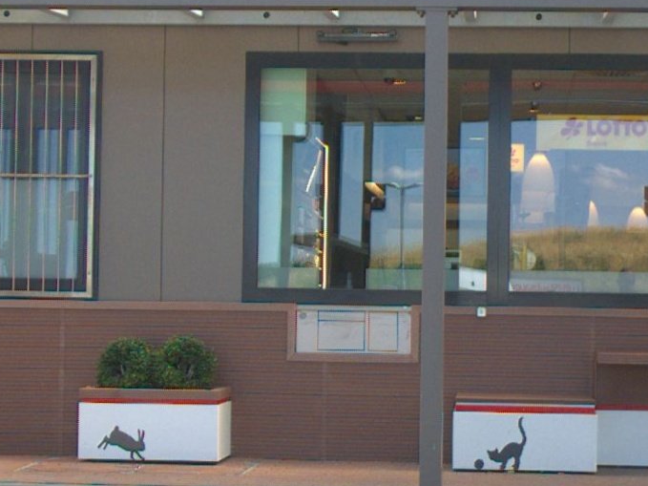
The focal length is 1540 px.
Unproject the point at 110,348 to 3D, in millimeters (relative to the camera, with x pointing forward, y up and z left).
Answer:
(11323, -730, 1547)

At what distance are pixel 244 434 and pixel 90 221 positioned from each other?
1.88 metres

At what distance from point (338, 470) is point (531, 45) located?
10.7 feet

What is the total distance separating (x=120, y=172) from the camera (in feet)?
38.0

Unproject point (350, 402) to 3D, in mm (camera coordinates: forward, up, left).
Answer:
(11243, -1110, -194)

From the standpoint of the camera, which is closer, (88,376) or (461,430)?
(461,430)

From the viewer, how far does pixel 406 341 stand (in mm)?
11287

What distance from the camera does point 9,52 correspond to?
38.5 ft

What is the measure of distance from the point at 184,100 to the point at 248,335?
1.73 metres

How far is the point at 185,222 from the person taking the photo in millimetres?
11501

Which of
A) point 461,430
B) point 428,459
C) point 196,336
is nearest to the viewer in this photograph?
point 428,459

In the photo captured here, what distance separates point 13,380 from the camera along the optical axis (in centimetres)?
1156

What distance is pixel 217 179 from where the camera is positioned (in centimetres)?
1148

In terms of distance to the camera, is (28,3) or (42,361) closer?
(28,3)

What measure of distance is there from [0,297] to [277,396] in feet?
7.17

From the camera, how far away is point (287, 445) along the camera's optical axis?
444 inches

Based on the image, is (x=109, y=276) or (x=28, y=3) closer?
(x=28, y=3)

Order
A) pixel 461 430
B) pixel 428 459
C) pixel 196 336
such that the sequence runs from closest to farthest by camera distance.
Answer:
1. pixel 428 459
2. pixel 461 430
3. pixel 196 336

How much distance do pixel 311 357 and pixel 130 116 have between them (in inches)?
86.0

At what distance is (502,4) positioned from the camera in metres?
9.66

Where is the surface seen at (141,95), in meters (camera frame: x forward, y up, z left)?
(11.59, 1.05, 1.35)

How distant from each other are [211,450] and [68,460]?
1.03 m

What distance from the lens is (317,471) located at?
10539mm
